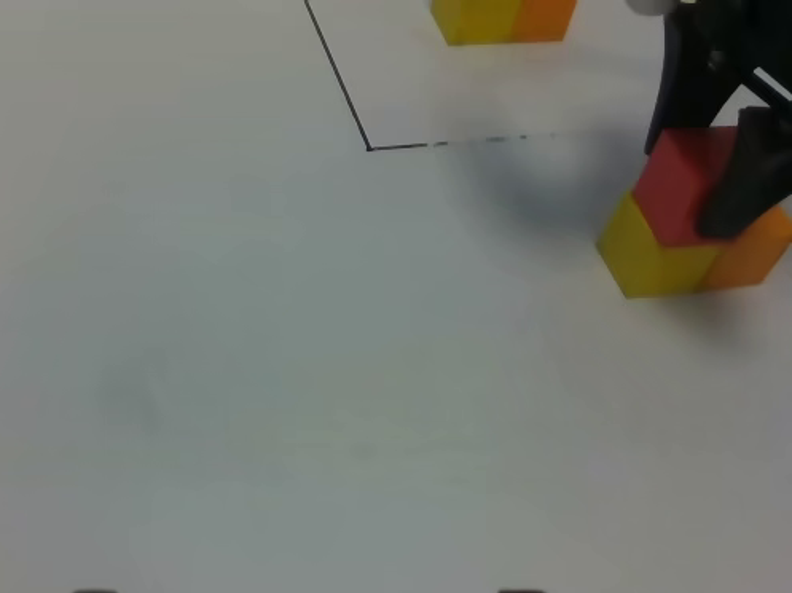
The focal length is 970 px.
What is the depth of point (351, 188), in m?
0.52
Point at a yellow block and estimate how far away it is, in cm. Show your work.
Pixel: (649, 270)
Edge pixels: (605, 233), (698, 284)
Span in the image = sqrt((698 - 605)**2 + (284 - 233)**2) = 106 px
True span ~ 5.1 cm
Depth = focal length * true span / span in the image = 970 * 5.1 / 106 = 46.7 cm
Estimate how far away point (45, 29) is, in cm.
59.0
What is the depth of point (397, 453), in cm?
42.1
